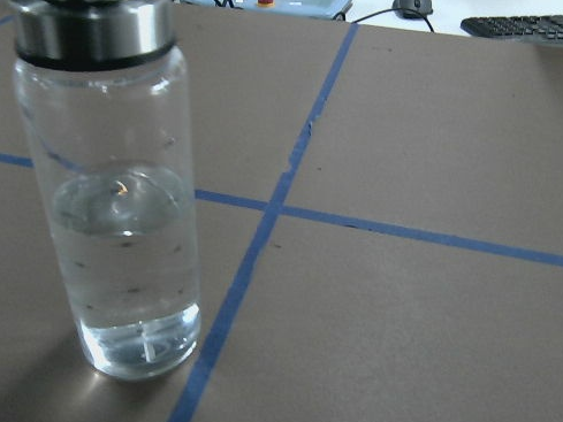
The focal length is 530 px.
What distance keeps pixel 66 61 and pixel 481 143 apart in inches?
14.40

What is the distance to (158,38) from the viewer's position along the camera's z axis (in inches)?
6.88

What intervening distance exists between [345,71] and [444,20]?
1.860 ft

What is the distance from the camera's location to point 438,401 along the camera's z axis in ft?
0.816

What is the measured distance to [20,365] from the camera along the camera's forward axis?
0.249 meters

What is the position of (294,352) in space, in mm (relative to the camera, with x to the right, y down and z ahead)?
(6, 71, 266)

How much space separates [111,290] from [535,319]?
0.225 m

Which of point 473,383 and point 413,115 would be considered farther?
point 413,115

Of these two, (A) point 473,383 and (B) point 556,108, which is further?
(B) point 556,108

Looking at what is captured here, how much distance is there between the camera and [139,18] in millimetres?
165

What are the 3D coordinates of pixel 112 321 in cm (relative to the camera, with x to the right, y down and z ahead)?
(-7.3, 4.8, 22.5)

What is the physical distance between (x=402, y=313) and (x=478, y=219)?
111 millimetres

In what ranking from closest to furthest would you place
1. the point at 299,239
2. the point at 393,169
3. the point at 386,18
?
the point at 299,239 < the point at 393,169 < the point at 386,18

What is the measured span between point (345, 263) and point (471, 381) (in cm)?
9.6

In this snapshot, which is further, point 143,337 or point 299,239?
point 299,239

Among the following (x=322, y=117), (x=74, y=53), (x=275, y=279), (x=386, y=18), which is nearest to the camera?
(x=74, y=53)

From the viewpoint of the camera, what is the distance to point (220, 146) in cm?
42.2

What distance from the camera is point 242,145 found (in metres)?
0.423

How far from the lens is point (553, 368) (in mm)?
268

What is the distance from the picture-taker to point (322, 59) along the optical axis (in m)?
0.576

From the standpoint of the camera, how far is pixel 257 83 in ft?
1.698

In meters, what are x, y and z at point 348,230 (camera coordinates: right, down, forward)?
(0.043, 0.013, 0.346)

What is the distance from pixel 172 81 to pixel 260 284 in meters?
0.148
